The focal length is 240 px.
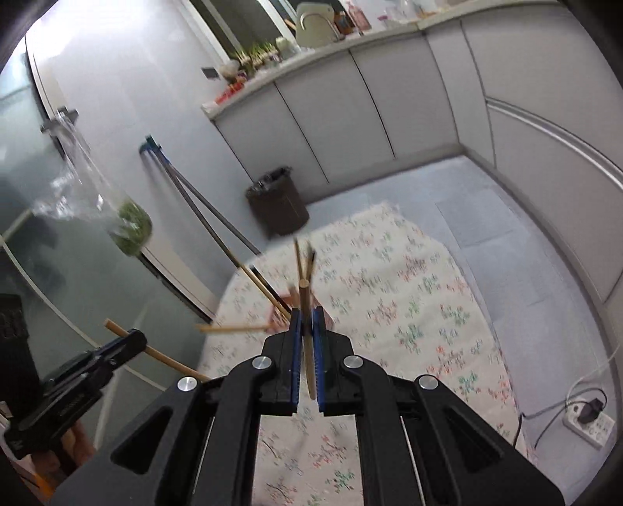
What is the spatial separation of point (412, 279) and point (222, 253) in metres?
0.786

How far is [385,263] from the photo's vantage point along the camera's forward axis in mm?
466

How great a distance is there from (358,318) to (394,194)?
2.915 ft

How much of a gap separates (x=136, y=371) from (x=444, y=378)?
58.0 centimetres

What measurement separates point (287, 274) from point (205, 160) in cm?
77.6

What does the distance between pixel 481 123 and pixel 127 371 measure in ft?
4.639

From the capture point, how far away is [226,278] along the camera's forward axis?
0.954 metres

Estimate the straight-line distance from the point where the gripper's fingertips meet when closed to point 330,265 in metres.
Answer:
0.426

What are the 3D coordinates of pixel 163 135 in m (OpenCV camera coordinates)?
(-0.593, -0.502, 0.765)

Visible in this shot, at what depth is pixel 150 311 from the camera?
0.491 m

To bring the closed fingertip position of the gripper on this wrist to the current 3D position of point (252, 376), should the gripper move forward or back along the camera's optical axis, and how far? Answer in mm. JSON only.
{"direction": "back", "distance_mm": 56}

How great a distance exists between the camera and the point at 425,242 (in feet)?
1.567

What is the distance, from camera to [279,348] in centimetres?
9.3

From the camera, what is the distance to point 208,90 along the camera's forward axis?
43.64 inches

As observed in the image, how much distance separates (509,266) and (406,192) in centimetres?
64.8

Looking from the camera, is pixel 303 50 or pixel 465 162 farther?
pixel 303 50

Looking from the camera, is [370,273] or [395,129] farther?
[395,129]

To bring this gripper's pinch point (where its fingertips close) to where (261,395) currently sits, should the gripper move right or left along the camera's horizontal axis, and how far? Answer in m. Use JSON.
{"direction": "left", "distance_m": 0.017}

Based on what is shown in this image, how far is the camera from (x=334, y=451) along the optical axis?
0.861 ft

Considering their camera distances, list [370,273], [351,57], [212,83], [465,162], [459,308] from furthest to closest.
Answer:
[212,83], [465,162], [351,57], [370,273], [459,308]

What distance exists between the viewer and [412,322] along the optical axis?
36.0 cm

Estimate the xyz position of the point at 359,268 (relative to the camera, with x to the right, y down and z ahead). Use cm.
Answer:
(10.8, 2.4, 49.6)

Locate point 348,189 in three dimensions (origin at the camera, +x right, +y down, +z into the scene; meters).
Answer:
(0.241, -0.397, 1.351)

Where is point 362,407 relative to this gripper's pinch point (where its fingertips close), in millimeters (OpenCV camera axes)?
(17, 12, -63)

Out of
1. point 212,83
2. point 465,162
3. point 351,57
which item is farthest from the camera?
point 212,83

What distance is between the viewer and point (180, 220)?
797mm

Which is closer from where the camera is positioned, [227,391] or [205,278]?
[227,391]
